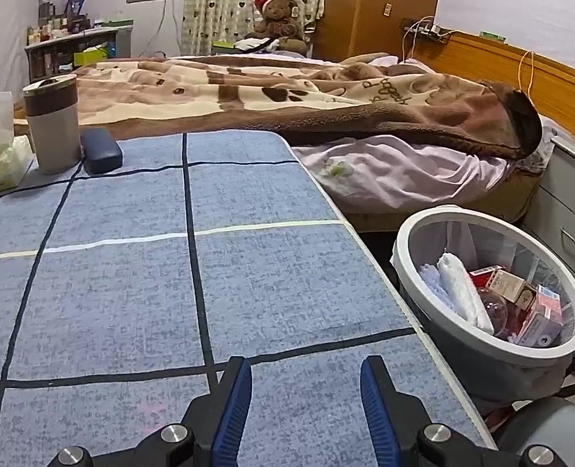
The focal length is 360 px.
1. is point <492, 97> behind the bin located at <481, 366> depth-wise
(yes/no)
Yes
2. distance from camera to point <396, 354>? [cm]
Point <396, 354> sits about 23.9 cm away.
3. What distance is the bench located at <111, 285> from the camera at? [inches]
I'd estimate 10.7 in.
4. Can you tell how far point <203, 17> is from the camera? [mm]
2269 mm.
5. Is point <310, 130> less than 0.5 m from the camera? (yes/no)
No
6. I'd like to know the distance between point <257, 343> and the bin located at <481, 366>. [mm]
Best guess: 190 mm.
